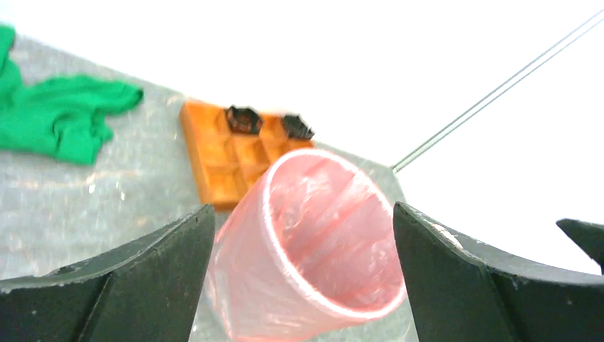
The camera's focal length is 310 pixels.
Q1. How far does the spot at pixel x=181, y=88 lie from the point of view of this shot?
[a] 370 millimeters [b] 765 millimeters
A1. [b]

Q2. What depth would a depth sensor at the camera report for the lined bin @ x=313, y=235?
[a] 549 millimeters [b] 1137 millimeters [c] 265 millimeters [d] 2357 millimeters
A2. [a]

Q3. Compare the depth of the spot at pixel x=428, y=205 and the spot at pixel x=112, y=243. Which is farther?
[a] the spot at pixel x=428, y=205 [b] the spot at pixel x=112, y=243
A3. [a]

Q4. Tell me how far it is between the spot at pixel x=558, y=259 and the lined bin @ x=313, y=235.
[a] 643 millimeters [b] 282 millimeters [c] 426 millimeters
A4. [a]

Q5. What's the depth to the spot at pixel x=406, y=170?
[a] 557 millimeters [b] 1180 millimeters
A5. [b]

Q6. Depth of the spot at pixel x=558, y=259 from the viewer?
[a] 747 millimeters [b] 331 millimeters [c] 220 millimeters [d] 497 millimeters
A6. [a]

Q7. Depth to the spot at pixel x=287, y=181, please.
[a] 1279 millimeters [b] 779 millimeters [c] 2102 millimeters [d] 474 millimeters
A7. [d]

